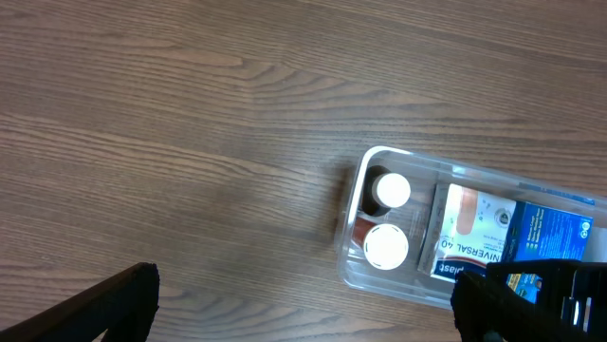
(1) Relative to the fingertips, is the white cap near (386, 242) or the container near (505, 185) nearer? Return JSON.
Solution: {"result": "white cap"}
